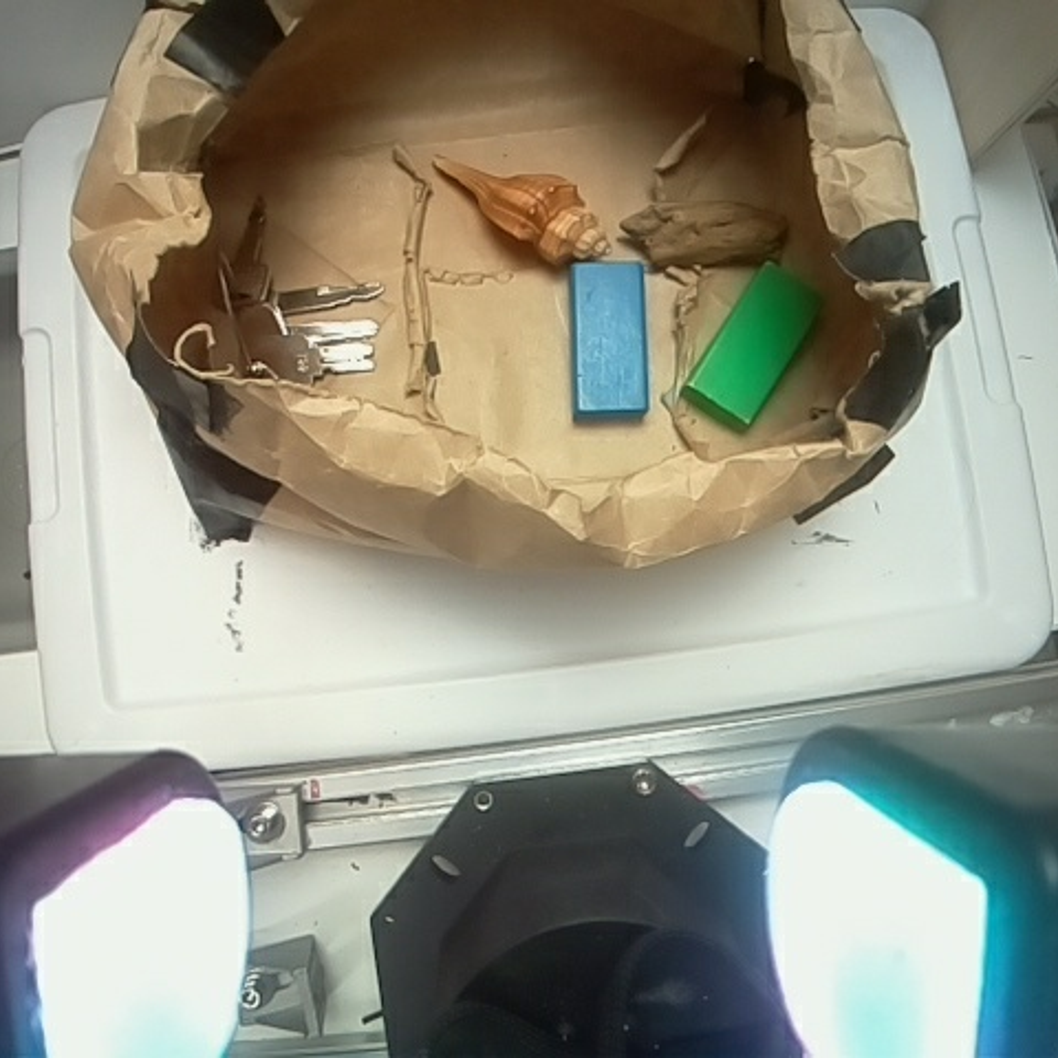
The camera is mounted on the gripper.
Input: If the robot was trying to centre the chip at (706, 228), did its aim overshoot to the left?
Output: Yes
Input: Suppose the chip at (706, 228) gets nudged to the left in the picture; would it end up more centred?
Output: Yes
